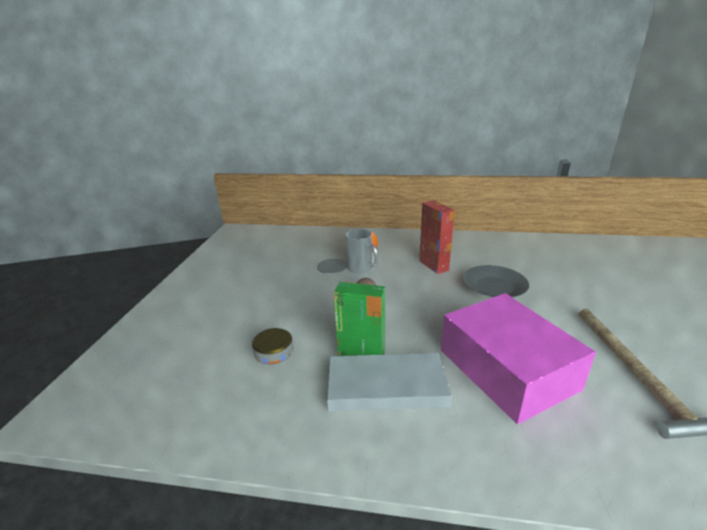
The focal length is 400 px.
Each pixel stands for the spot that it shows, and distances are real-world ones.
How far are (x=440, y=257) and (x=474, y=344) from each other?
401 mm

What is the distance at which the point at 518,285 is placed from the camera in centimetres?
103.6

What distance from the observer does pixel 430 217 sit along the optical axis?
1079 mm

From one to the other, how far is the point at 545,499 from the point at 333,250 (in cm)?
87.0

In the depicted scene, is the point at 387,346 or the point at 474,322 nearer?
the point at 474,322

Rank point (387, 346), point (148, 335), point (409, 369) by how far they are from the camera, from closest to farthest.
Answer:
1. point (409, 369)
2. point (387, 346)
3. point (148, 335)

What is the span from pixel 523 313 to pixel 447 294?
10.05 inches

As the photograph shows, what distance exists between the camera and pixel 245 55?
8.445 ft

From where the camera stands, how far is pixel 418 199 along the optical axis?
134.9cm

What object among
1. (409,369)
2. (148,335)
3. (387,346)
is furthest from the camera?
(148,335)

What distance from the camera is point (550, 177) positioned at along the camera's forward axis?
125.8 cm

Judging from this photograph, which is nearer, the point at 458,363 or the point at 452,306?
the point at 458,363

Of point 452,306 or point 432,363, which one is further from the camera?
point 452,306

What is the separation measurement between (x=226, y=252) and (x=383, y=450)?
2.827 ft

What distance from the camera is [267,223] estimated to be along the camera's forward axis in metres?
1.484

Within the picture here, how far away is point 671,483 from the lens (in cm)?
57.9

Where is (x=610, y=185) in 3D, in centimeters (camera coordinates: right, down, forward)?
(79.4, -24.5, 123.4)

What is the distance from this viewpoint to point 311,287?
108.3cm

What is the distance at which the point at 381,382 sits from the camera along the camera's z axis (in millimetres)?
733

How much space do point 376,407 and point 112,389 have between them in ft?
1.700

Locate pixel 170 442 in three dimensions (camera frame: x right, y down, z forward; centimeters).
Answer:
(-30.8, 29.9, 66.9)

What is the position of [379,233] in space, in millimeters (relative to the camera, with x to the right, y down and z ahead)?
(90, -108, 1372)

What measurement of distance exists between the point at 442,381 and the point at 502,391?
0.103m
